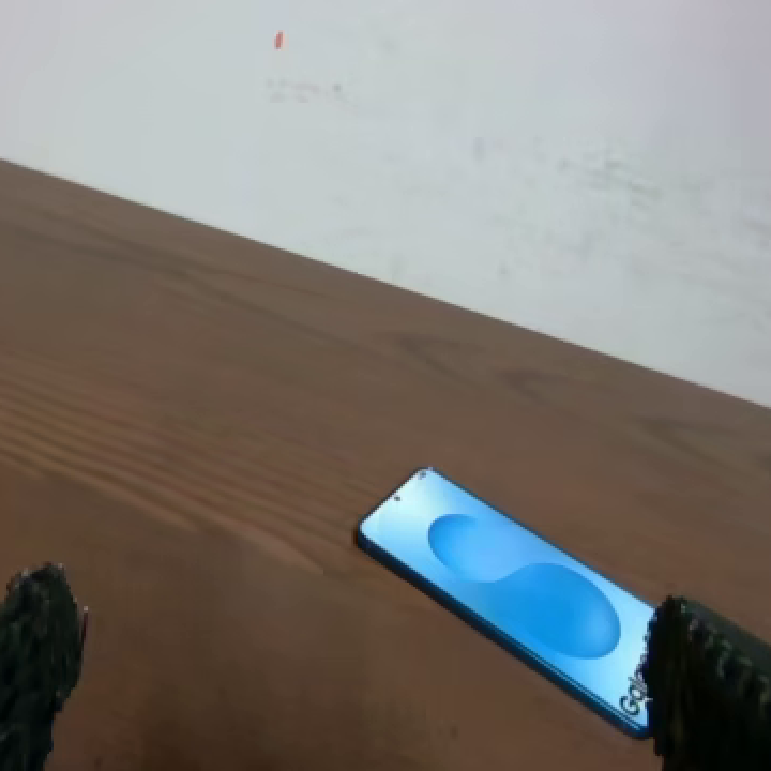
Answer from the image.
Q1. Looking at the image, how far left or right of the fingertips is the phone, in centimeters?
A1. 8.5cm to the right.

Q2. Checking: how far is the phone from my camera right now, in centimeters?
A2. 33.1cm.

